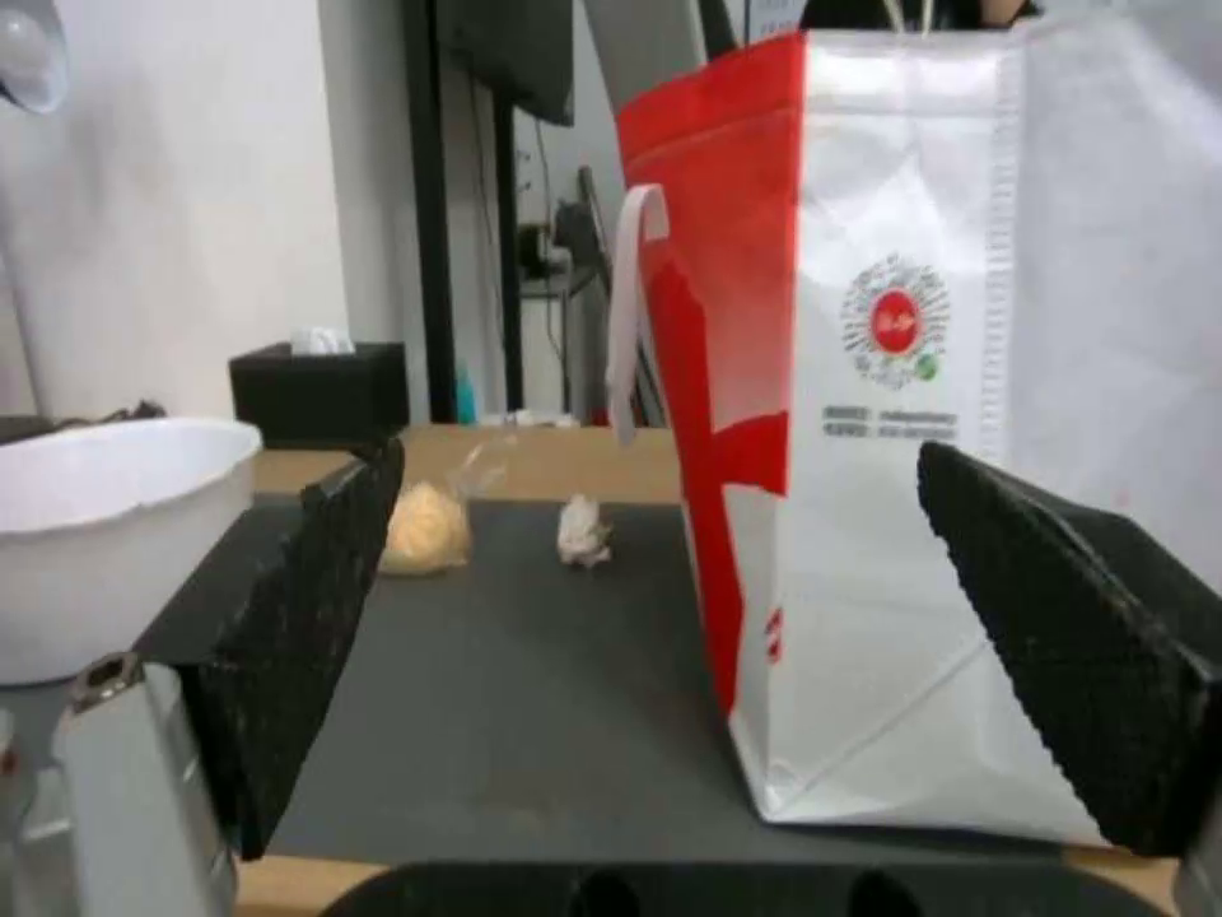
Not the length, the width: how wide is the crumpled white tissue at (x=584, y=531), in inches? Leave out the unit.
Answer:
1.8
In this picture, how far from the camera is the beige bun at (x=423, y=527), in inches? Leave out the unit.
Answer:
20.9
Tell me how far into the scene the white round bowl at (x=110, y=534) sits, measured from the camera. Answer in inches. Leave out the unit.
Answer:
15.7
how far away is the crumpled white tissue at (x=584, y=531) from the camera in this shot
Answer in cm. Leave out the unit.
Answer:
53.9
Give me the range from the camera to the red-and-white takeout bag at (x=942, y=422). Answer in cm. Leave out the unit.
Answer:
27.3
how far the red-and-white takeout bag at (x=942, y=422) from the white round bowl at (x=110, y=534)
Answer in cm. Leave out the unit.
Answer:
49.2
